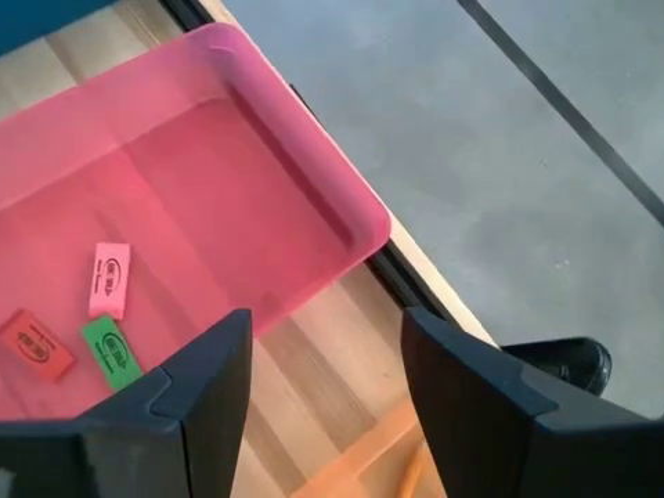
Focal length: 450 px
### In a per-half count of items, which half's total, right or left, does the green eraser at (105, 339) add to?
Left.

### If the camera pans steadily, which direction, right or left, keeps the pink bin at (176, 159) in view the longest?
Left.

